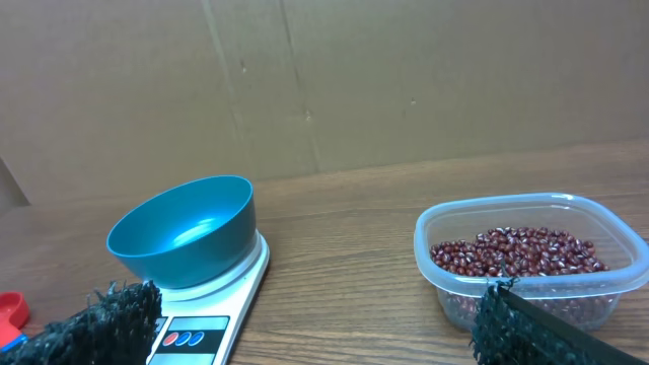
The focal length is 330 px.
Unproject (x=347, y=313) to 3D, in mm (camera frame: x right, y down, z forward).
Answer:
(25, 132, 326)

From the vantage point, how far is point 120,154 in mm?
741

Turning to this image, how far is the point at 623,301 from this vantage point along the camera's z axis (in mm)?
274

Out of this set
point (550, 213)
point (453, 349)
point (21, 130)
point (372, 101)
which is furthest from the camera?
point (21, 130)

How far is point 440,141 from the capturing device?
1.922ft

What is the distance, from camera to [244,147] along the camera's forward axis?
0.669 meters

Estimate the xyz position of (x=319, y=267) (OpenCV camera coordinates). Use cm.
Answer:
(-0.2, 10.4, 39.9)

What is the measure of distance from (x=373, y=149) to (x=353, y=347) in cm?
39.2

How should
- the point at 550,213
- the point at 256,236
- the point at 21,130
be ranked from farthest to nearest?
the point at 21,130 > the point at 256,236 > the point at 550,213

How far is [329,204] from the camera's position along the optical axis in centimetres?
53.5

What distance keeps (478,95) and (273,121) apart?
0.364 meters

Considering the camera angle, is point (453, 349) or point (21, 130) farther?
point (21, 130)

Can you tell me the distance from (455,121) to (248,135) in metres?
0.386

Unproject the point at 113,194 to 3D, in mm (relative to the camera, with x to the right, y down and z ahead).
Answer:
(-508, 32, 797)

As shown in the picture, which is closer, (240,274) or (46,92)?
(240,274)

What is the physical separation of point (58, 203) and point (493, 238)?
994 millimetres

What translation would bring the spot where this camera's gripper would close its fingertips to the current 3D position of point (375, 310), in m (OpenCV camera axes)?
(0.053, 0.092, 0.227)

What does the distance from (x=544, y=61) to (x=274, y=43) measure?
0.432 meters

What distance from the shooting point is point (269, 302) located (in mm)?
362

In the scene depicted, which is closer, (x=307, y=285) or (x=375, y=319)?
(x=375, y=319)

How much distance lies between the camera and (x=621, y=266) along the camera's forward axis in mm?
241

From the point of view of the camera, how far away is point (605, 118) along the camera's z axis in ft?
1.694

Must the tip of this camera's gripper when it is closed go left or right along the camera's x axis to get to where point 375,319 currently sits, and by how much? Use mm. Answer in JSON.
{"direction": "right", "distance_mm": 51}

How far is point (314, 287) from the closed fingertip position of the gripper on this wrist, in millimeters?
286

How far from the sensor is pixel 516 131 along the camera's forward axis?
552 mm

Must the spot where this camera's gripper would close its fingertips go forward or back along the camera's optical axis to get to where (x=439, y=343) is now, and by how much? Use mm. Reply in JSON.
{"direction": "forward", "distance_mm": 182}

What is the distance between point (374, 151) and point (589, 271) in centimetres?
40.1
